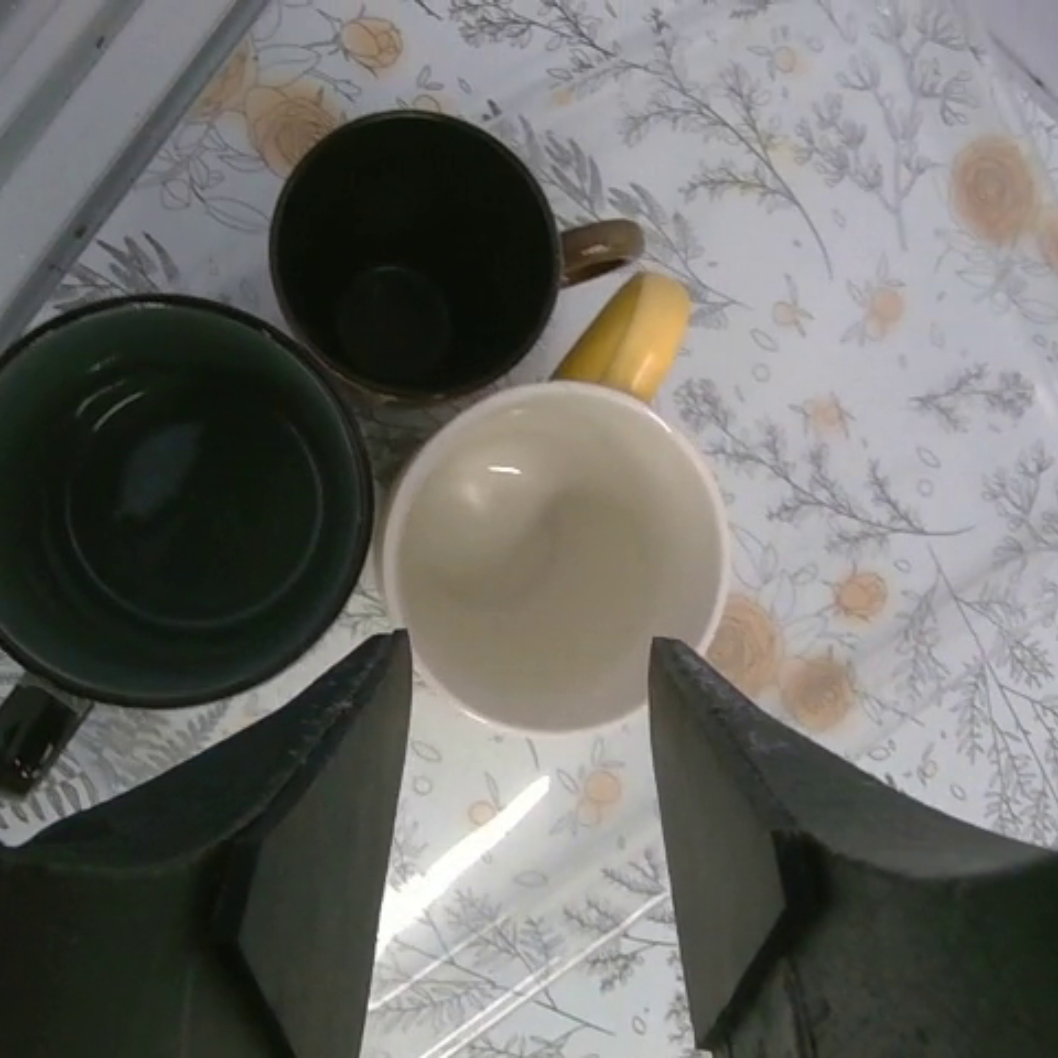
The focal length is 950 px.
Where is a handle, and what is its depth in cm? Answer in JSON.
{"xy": [622, 353], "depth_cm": 22.2}
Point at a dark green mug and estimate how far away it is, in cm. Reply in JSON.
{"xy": [155, 483], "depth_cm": 28.1}
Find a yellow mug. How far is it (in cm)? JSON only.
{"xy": [552, 545], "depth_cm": 30.8}
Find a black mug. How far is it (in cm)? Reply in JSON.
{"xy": [422, 254], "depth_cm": 28.2}
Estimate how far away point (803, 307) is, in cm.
33.9
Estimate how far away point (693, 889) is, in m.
0.111
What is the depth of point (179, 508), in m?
0.283
